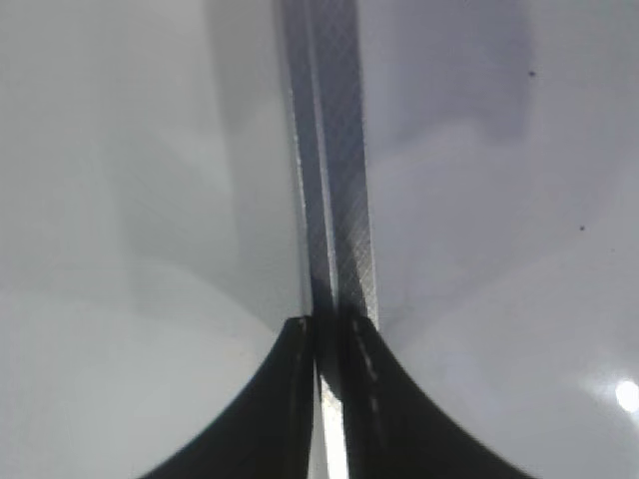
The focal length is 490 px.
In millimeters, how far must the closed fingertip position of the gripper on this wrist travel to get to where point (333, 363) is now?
3

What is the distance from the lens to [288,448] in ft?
0.224

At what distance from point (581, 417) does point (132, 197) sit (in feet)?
0.435

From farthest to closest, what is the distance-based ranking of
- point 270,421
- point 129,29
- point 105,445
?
1. point 105,445
2. point 129,29
3. point 270,421

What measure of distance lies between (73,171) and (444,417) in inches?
3.52

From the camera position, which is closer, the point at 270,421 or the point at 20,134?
the point at 270,421

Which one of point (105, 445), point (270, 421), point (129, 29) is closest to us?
point (270, 421)

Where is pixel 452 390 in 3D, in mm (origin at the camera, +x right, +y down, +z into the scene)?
(35, 44, 131)

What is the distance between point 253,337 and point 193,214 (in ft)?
0.113

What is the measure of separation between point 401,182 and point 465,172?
0.016 m

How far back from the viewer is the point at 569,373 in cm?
13.4

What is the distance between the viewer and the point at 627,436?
0.465ft

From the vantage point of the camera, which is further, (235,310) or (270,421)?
(235,310)

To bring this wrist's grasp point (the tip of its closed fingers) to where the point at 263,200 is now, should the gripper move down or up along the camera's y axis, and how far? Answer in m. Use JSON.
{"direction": "up", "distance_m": 0.037}

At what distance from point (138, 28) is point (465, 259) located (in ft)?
0.298

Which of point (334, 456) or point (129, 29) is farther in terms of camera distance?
point (334, 456)

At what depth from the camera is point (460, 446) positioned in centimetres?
6.8

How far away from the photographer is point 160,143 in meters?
0.109

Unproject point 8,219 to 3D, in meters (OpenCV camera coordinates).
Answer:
(-0.068, -0.001, 0.108)

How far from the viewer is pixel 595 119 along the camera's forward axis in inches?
4.62

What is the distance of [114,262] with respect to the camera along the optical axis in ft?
0.373

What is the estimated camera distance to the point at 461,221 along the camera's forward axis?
0.120 meters

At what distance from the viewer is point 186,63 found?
105 mm

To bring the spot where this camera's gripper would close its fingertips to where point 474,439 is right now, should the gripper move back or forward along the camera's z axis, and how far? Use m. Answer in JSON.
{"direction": "back", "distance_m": 0.050}

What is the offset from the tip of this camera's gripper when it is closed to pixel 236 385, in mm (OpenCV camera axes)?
(-24, 10, 5)

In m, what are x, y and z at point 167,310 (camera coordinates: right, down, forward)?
(-0.037, 0.021, 0.118)
